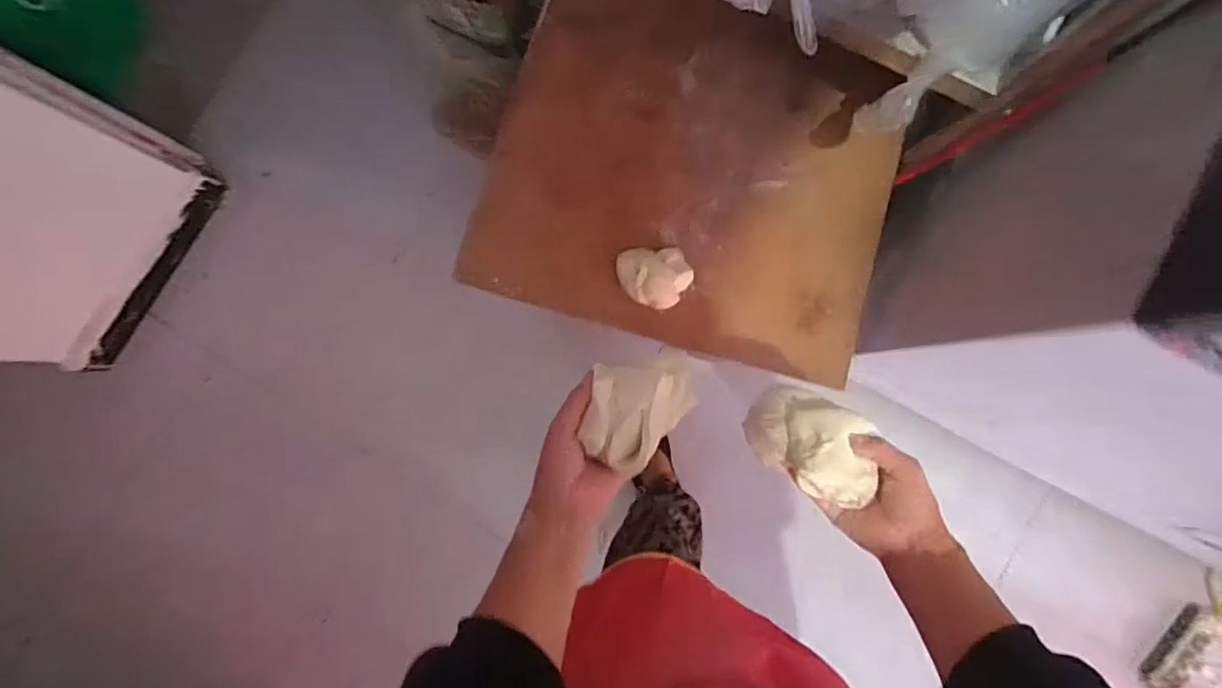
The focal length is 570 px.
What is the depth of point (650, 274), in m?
0.81
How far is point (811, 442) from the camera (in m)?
0.48
